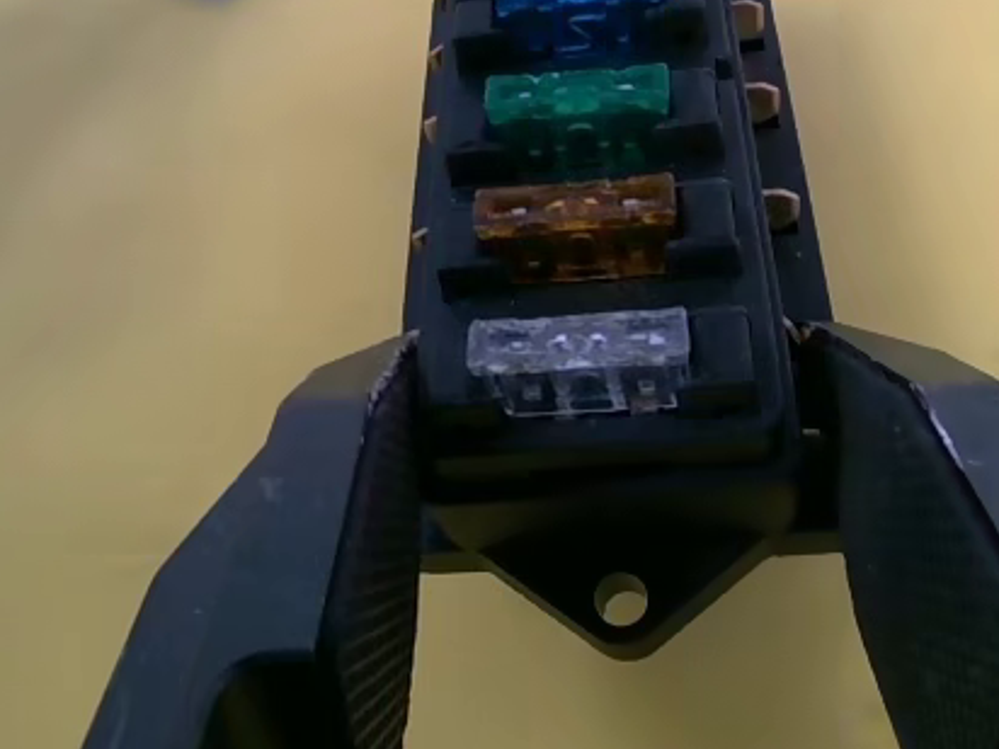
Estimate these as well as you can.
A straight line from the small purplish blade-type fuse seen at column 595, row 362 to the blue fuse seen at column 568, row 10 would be 1.8 in long.
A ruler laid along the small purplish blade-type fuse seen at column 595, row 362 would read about 0.8 in.
